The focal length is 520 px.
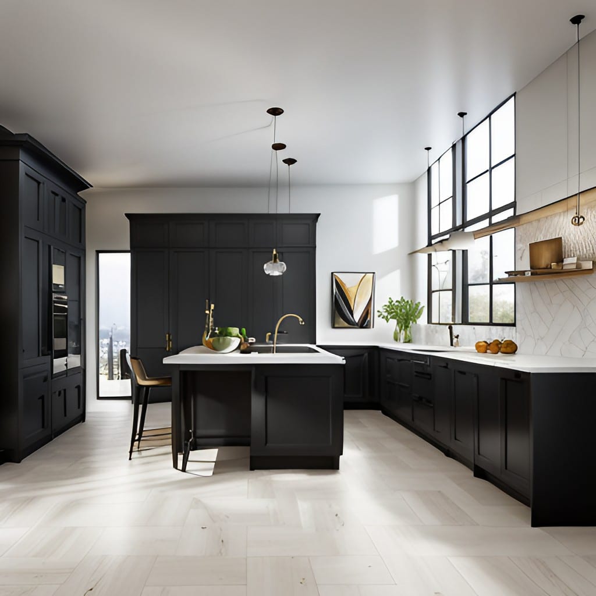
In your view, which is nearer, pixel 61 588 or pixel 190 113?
pixel 61 588

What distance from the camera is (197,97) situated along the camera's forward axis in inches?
171

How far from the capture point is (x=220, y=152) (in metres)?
5.81

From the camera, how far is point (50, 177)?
4934mm

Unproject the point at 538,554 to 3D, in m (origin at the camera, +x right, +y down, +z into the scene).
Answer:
(1.16, 1.24, 2.49)

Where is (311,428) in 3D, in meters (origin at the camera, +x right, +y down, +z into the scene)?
(0.10, 0.98, 3.86)

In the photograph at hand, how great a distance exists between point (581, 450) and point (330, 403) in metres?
1.66

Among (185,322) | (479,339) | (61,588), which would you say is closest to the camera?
(61,588)

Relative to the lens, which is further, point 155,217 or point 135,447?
point 155,217

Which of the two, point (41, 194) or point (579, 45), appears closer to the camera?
point (579, 45)

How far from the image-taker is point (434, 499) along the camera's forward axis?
326 centimetres

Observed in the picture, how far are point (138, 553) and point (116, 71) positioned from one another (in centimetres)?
327

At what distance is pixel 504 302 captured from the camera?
4730 millimetres

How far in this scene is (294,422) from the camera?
385cm

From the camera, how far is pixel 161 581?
222 centimetres

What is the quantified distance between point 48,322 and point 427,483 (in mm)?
3635

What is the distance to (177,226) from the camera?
6957 millimetres

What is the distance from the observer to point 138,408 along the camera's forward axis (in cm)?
424

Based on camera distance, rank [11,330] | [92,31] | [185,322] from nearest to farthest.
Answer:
[92,31]
[11,330]
[185,322]

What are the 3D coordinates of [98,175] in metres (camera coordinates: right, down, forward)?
(-2.59, -1.59, 6.69)

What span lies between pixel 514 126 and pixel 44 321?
4.55 metres

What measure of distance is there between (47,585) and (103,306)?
551 cm

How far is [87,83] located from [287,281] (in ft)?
11.7
